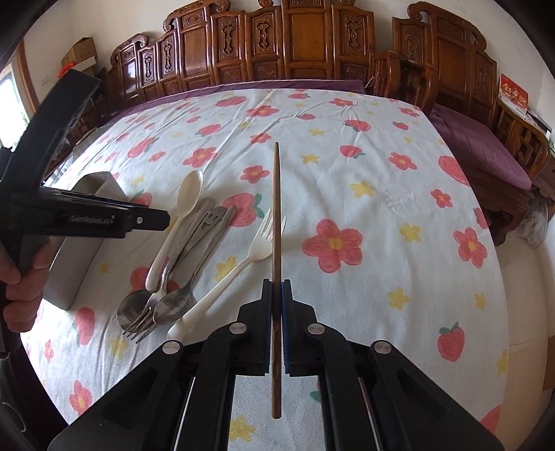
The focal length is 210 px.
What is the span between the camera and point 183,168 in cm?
29.3

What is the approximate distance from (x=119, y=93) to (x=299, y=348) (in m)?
2.174

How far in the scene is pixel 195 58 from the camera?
938 mm

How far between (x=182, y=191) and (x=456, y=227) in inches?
13.14

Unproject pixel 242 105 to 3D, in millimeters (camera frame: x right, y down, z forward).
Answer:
(-77, -296, 426)

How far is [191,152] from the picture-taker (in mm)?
319

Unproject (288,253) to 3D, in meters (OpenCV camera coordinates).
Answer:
(0.011, 0.017, 0.191)

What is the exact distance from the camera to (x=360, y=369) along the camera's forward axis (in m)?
0.064

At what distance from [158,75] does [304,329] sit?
1751mm

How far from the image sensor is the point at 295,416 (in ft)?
0.361

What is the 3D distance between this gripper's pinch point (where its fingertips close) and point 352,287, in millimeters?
72

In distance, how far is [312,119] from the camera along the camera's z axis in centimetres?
34.6

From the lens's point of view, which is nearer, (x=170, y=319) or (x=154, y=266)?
(x=170, y=319)

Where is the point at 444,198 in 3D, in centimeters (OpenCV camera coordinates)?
(21.9, -4.7, 21.2)

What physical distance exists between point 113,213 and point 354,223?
20.3cm

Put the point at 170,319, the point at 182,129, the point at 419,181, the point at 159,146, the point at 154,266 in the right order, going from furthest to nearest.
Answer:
the point at 182,129 > the point at 159,146 > the point at 419,181 > the point at 154,266 > the point at 170,319

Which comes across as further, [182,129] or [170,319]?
[182,129]

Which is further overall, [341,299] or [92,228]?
[341,299]

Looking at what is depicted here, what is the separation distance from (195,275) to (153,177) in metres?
0.206

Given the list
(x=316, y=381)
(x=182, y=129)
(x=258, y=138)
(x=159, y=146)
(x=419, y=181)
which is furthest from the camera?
(x=182, y=129)

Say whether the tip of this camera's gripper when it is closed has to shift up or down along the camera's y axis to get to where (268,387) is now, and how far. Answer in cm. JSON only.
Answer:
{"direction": "down", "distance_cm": 7.4}

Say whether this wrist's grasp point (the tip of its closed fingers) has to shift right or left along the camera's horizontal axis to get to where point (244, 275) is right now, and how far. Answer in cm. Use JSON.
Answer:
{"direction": "left", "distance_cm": 2.9}

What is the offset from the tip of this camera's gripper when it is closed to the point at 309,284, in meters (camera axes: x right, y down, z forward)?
(0.026, 0.005, 0.043)

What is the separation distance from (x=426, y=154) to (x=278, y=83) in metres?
0.898

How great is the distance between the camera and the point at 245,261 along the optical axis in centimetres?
18.9

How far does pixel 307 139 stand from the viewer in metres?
0.303

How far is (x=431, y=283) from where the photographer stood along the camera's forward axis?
0.509ft
